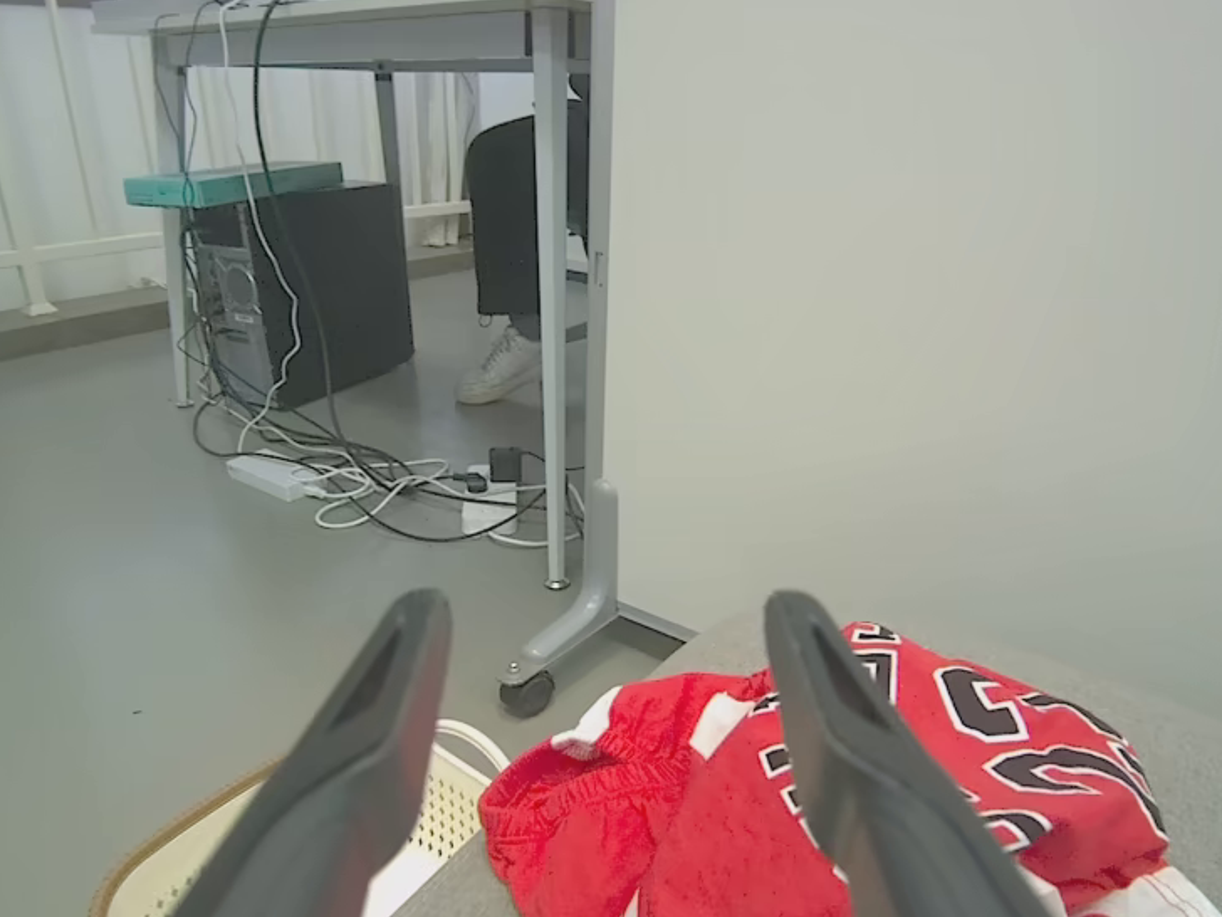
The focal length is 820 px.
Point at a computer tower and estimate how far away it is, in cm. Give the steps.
Position in the image: (334, 230)
Endpoints: (198, 314), (407, 281)
Apparent size = sqrt((407 - 198)^2 + (314 - 281)^2) = 212 px
Actual size: about 46.3 cm
Depth = focal length * actual size / apparent size = 820 * 46.3 / 212 = 179.1 cm
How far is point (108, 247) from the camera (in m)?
2.300
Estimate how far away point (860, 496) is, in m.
0.836
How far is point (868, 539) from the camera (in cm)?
84.8
